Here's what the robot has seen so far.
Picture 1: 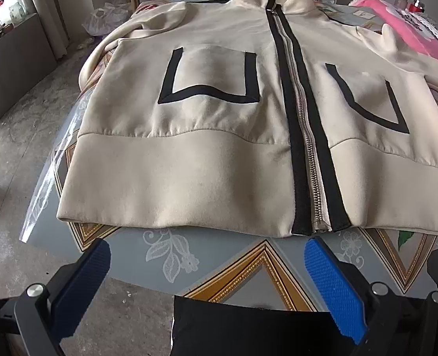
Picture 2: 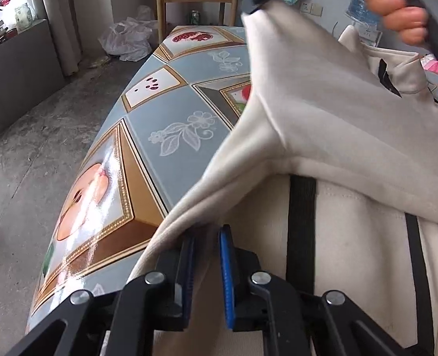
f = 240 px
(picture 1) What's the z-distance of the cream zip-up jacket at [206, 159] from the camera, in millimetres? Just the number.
189
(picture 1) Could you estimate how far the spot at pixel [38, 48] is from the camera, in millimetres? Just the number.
934
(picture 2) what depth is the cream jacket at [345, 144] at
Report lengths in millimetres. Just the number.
137
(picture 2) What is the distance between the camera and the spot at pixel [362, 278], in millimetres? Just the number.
101
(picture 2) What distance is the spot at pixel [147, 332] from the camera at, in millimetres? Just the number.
55
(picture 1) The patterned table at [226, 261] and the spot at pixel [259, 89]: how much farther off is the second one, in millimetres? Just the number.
77
